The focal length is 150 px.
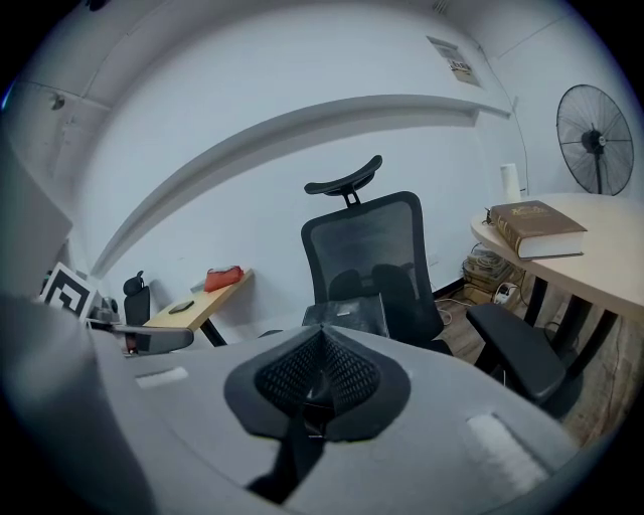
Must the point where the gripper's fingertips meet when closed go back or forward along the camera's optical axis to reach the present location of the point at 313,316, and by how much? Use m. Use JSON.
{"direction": "forward", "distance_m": 0.317}

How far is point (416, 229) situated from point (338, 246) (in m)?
0.309

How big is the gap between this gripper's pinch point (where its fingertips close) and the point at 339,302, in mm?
358

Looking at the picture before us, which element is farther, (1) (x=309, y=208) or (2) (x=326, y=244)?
(1) (x=309, y=208)

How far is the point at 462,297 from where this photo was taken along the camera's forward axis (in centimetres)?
93.0

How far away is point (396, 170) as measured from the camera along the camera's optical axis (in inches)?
31.52

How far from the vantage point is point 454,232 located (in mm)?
910

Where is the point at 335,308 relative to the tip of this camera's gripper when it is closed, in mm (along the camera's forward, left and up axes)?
(333, -44, -107)

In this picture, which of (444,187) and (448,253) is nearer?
(444,187)

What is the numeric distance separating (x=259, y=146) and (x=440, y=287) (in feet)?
5.257

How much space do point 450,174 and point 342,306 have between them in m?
1.154

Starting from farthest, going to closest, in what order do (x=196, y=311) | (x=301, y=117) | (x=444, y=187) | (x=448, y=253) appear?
(x=448, y=253) > (x=444, y=187) > (x=301, y=117) > (x=196, y=311)

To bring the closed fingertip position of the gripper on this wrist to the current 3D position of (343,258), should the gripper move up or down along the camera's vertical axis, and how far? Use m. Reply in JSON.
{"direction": "up", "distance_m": 0.041}

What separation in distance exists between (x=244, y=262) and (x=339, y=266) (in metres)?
0.639

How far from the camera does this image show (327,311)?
43.7 centimetres

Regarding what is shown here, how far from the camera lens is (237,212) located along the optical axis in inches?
32.48

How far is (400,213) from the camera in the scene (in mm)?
540

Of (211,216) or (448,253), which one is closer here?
(211,216)

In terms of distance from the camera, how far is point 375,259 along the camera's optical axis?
53.9 centimetres

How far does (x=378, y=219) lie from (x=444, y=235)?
72.0cm

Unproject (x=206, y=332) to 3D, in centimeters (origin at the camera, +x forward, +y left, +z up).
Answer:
(66.9, 64.7, -43.2)

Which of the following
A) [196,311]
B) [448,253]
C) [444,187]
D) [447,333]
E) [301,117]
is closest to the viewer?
[196,311]

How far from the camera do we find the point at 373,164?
0.509m

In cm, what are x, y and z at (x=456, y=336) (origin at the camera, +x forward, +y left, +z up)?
(68.8, -81.6, -50.1)

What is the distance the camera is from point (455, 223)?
893 mm

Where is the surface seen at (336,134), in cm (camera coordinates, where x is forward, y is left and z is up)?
(74.1, -7.7, 69.7)

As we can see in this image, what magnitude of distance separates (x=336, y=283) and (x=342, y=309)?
0.155 metres
